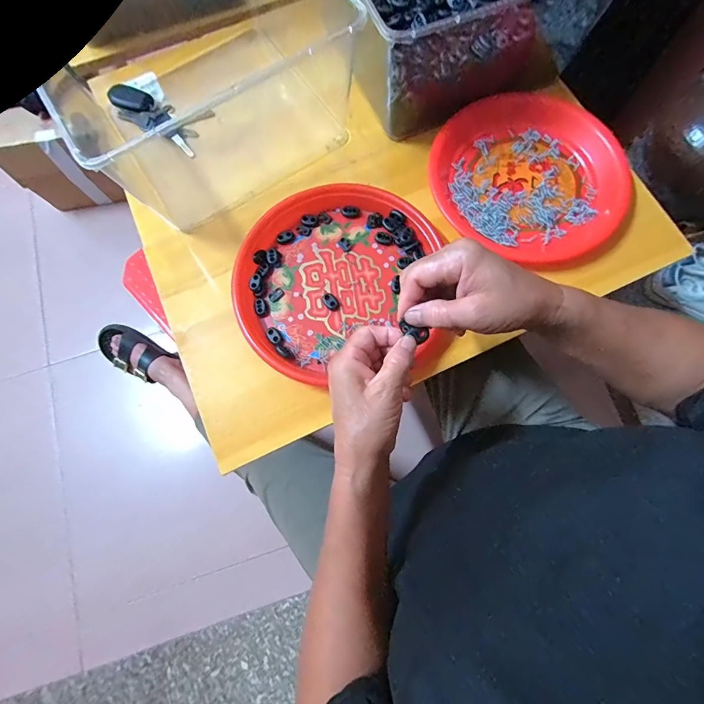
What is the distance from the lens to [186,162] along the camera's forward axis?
0.485m

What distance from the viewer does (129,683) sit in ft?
2.532

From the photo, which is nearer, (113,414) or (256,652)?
(256,652)

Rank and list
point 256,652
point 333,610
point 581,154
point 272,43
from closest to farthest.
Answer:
point 333,610
point 581,154
point 272,43
point 256,652

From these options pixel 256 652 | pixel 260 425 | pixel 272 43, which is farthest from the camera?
pixel 256 652

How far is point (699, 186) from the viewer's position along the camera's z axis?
763 millimetres

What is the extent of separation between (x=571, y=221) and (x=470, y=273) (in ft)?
0.901

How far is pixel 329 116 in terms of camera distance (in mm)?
490

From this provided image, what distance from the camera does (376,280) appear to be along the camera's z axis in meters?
0.427

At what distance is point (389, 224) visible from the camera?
44.2 centimetres

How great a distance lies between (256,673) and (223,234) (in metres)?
0.861

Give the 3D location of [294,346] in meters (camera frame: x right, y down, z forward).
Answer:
(-0.064, -0.007, 0.412)

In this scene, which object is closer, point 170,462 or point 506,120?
point 506,120

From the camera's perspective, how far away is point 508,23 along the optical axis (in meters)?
0.390

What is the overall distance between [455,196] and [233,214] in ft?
0.911

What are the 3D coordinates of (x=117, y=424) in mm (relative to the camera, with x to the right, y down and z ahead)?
(-553, 172, 864)

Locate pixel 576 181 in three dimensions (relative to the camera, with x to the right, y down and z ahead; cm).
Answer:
(28.1, -21.3, 45.2)

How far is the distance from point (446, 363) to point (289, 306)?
192 millimetres

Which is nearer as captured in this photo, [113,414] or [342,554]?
[342,554]

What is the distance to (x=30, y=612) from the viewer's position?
1.065 m

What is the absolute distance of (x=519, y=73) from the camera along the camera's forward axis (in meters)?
0.432

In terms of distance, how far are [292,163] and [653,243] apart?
0.454m

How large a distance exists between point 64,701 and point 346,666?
0.940 meters
